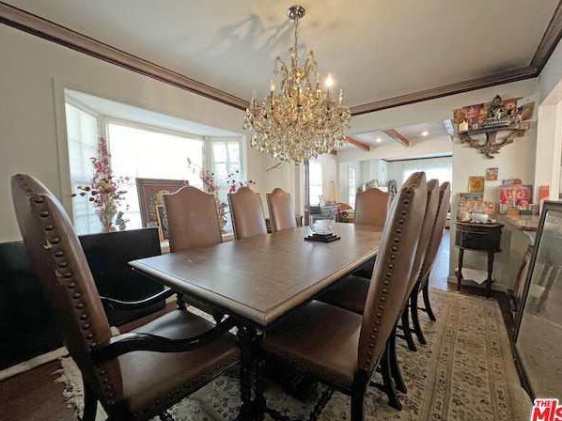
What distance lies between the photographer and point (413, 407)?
1.29m

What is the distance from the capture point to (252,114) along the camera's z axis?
6.58ft

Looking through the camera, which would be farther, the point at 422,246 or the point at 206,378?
the point at 422,246

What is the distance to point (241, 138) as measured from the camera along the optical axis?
354 centimetres

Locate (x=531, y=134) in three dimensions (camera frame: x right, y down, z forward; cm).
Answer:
(271, -82, 258)

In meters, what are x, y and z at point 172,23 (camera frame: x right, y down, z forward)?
(-0.83, -1.42, 1.81)

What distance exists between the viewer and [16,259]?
5.36 feet

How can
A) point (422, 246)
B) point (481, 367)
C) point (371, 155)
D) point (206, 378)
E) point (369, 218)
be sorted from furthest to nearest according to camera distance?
point (371, 155) → point (369, 218) → point (481, 367) → point (422, 246) → point (206, 378)

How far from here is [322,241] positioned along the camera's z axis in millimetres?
1938

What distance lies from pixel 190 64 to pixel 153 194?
1539 millimetres

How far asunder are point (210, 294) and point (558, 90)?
127 inches

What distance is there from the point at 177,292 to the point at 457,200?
3.32m

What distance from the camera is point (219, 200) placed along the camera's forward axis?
11.7ft

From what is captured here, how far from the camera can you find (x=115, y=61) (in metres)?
2.19

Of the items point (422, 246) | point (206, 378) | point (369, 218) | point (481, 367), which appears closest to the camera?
point (206, 378)

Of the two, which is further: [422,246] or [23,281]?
[23,281]

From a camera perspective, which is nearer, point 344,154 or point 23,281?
point 23,281

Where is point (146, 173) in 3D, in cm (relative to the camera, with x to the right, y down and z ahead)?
(-171, -47, 301)

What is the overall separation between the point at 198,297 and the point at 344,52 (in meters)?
2.38

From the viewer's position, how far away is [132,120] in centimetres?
287

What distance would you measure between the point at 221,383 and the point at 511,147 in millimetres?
3675

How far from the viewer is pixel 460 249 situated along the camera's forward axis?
2823 mm

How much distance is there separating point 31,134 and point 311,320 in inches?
95.0
